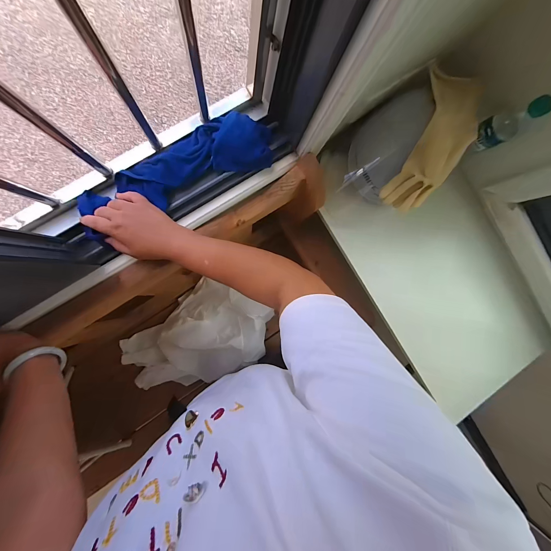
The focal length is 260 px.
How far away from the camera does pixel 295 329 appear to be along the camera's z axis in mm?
281

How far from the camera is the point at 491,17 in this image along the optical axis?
47.8 cm

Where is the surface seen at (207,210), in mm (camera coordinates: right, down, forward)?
(-133, -126, 501)

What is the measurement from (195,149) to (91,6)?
1738 mm

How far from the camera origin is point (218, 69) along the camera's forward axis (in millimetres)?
1480

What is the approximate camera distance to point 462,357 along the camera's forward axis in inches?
31.00

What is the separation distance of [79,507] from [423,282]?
37.46 inches

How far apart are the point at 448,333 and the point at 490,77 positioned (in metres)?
0.67

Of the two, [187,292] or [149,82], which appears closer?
[187,292]

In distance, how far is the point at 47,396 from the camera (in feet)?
1.18

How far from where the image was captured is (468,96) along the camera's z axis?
20.08 inches

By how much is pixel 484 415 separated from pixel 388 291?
3.862ft

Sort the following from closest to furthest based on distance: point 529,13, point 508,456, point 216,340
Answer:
1. point 529,13
2. point 216,340
3. point 508,456

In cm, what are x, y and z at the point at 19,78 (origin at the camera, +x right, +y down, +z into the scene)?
(-132.6, -102.1, 133.9)

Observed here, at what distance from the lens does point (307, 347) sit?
25.6 cm

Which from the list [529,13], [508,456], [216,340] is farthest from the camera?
[508,456]

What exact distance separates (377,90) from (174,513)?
670mm

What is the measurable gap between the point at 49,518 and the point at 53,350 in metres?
0.25

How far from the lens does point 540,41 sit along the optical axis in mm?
440

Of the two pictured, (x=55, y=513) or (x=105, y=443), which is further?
(x=105, y=443)

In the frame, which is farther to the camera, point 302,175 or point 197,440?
point 302,175

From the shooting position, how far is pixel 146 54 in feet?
4.62

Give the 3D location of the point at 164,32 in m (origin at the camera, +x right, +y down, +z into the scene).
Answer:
(-0.612, -1.348, 1.429)
